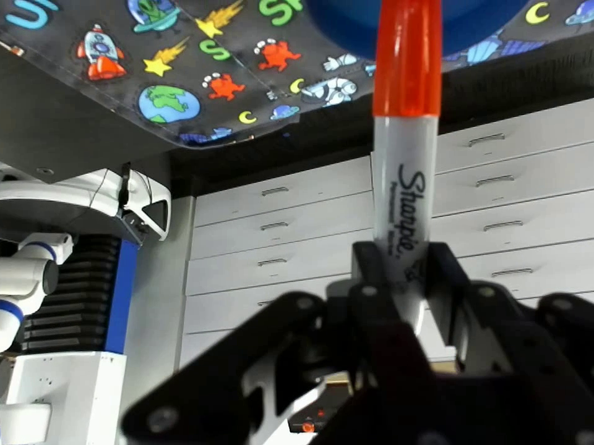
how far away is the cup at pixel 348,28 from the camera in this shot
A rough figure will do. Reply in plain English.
Around 17 cm.
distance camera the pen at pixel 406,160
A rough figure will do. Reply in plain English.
14 cm or so.
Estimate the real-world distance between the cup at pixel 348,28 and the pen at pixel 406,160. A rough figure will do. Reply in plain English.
Close to 6 cm.
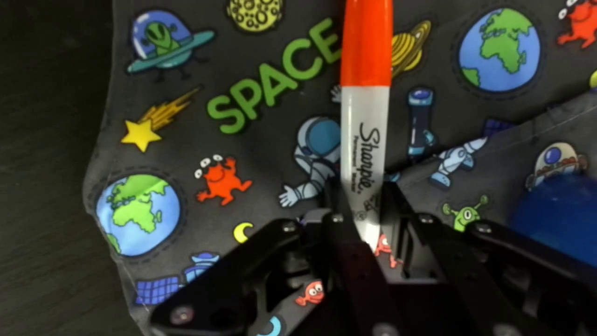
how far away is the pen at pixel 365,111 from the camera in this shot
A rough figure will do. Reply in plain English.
Around 15 cm.
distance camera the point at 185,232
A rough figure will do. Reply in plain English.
17 cm or so.
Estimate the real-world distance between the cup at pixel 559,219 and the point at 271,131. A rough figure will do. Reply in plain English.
Close to 14 cm.
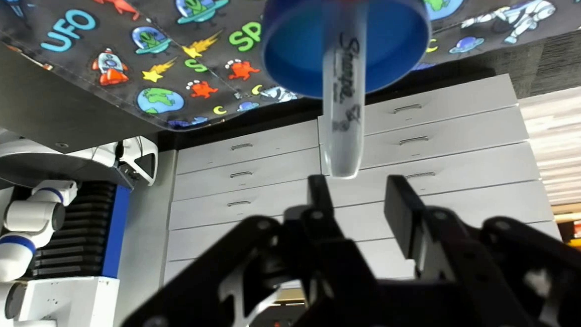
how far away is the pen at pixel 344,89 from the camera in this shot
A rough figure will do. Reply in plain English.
Around 16 cm.
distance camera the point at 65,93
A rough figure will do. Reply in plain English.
33 cm or so.
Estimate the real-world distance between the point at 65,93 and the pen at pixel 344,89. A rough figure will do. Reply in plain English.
Close to 29 cm.
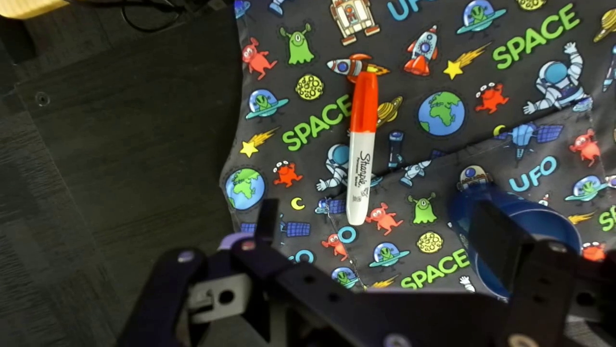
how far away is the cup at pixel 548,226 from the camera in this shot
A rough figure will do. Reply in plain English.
Around 27 cm.
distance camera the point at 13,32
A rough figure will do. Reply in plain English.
103 cm or so.
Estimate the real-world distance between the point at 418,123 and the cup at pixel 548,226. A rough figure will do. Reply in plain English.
Close to 13 cm.
